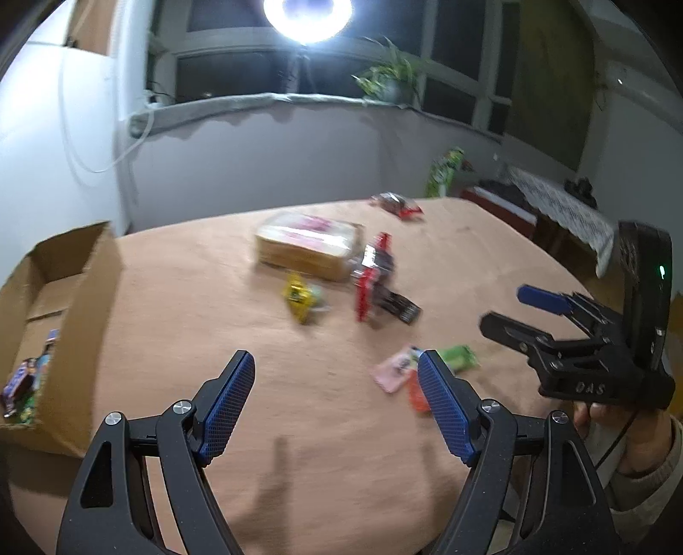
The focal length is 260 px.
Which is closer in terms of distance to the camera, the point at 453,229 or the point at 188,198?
the point at 453,229

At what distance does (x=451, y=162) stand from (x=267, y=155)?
688 mm

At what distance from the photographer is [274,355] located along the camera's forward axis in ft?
0.63

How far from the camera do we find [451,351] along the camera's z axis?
0.663ft

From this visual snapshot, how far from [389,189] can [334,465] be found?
37.87 inches

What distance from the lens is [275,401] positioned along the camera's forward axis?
0.16 metres

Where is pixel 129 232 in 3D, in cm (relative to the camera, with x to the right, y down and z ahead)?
(-63.0, -15.9, 61.3)

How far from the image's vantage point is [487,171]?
41.95 inches

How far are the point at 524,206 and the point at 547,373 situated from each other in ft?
3.88

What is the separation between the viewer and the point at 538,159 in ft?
3.52

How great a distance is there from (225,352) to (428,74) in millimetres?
2023

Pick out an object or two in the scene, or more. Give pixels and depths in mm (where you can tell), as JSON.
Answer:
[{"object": "tan cloth-covered counter", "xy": [213, 299], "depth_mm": 233}, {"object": "cardboard box", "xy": [51, 324]}]

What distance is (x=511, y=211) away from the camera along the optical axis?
763 mm

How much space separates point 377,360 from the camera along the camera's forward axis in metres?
0.20

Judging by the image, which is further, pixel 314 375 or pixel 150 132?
pixel 150 132

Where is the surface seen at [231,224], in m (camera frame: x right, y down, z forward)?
(-0.148, -0.086, 0.347)

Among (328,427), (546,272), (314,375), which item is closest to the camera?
(328,427)

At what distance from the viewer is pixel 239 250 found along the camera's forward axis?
0.30m
